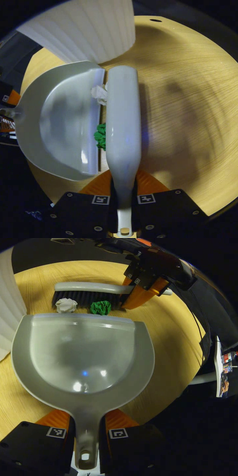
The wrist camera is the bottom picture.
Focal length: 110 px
Operator: Tell me: pixel (67,410) or pixel (93,343), which is nearer the camera?
Robot: pixel (67,410)
Operator: depth check: pixel (58,328) beyond pixel (135,339)?
Robot: no
Operator: How far back from the lens is the grey dustpan at (83,353)? Roughly is fine. Write numbers in words.
Robot: thirteen centimetres
